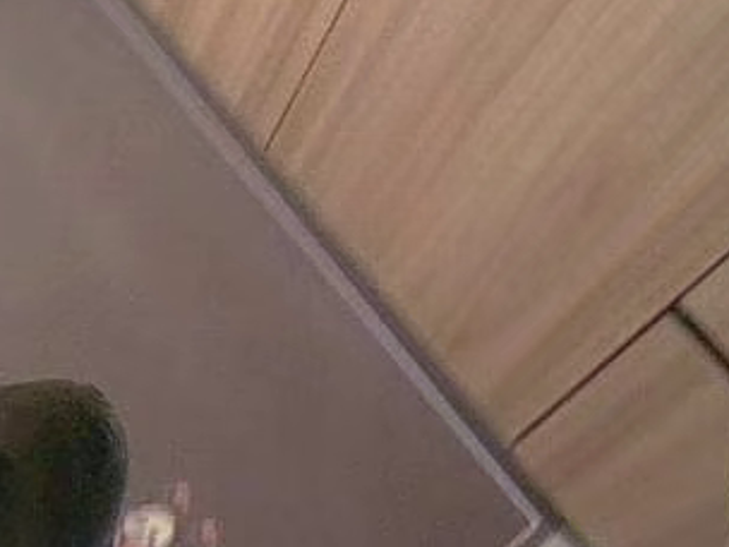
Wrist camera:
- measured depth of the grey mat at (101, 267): 0.960 m
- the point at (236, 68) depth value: 1.166 m
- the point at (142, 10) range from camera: 1.243 m
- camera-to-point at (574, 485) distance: 1.011 m
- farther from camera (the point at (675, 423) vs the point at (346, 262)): the point at (346, 262)
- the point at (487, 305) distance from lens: 1.009 m
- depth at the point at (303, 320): 1.032 m
